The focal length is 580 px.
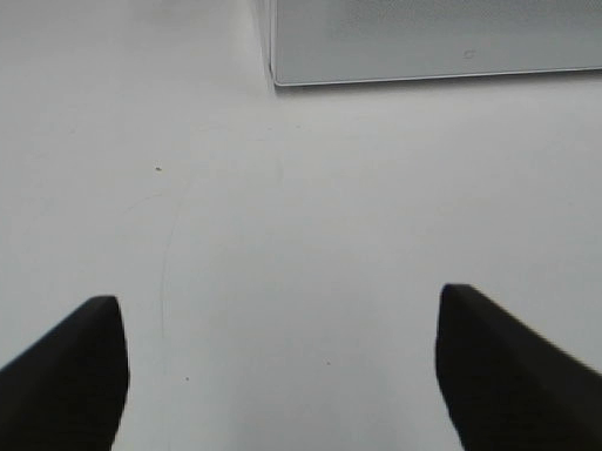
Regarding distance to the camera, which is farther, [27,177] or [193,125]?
[193,125]

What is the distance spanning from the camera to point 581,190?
0.483 meters

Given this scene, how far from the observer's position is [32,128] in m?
0.511

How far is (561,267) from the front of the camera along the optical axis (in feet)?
1.434

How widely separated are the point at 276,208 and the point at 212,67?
0.630ft

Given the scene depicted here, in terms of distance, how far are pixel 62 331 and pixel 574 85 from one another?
57.7 cm

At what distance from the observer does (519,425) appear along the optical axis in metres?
0.090

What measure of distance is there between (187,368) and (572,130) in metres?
0.391

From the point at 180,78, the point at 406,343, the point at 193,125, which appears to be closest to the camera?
the point at 406,343

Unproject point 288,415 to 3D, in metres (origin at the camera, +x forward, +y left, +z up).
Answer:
(0.364, 0.008, -0.117)

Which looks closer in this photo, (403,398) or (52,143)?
(403,398)

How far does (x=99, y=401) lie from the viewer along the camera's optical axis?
106 millimetres

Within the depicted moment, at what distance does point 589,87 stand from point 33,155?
0.516 m

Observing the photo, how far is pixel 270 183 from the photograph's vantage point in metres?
0.479

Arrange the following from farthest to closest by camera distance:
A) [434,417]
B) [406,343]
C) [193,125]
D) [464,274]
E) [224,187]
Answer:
1. [193,125]
2. [224,187]
3. [464,274]
4. [406,343]
5. [434,417]

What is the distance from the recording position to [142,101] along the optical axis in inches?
21.18

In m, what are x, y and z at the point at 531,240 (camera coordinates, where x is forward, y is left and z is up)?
(0.451, -0.175, -0.011)

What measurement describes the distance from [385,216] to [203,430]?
0.689ft

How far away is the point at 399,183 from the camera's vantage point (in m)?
0.483

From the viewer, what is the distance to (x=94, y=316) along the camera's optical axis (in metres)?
0.105

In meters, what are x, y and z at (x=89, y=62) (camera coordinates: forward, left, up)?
(0.572, 0.212, 0.163)

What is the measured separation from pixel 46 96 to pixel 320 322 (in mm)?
344

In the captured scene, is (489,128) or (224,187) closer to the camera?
(224,187)
